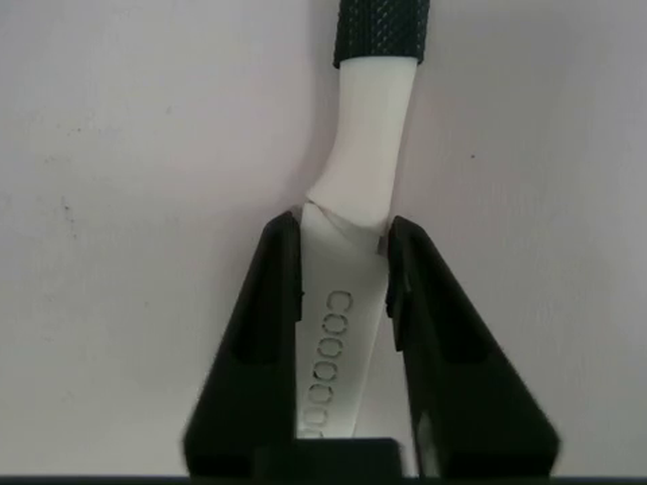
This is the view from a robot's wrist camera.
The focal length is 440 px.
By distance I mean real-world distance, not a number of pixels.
What's the length of the vector from point (557,216) to point (185,286)? Roughly is fine.
Answer: 0.11 meters
Compute the depth of point (597,101) in camera coordinates. Roughly is fine.
Answer: 0.12 meters
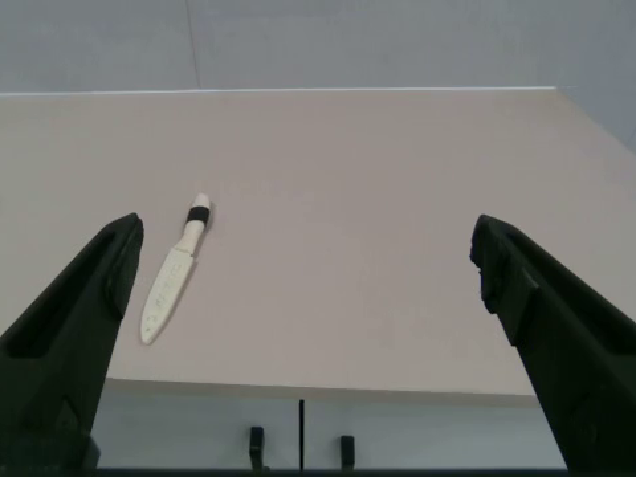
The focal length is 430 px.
What's the length of the vector from point (178,318) to point (449,180)? Roughly is fine.
Answer: 0.35 meters
Compute the depth of point (194,203) in camera coordinates. Roughly is fine.
Answer: 0.46 meters
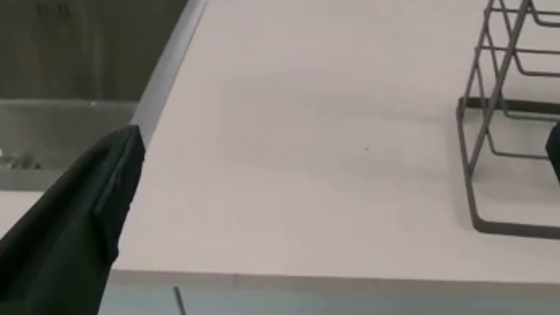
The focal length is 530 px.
What's the length of the vector from point (107,172) to point (385,78)? Roughly is fine.
Answer: 0.43 meters
Compute the depth of point (294,28) in camera coordinates. Roughly is fine.
Answer: 0.59 meters
